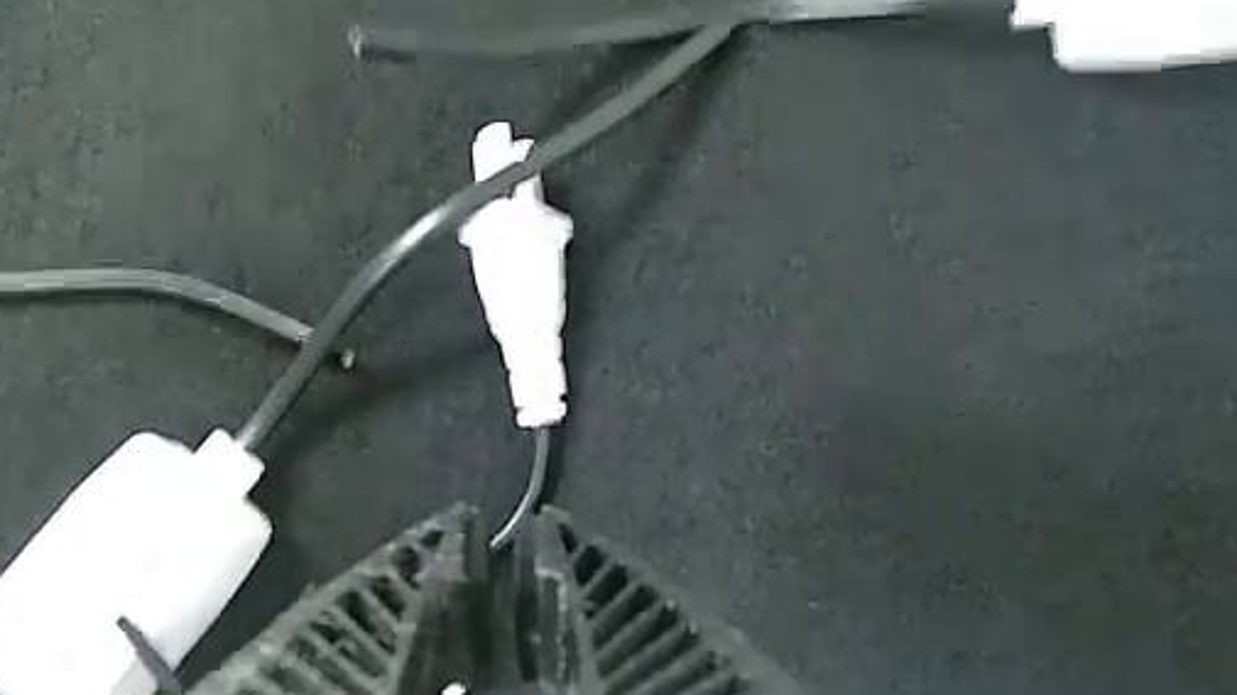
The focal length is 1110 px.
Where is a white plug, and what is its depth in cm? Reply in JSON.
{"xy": [157, 539], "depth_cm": 19.1}
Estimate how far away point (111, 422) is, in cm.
21.9
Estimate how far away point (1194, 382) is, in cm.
18.9
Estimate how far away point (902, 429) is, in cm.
19.4
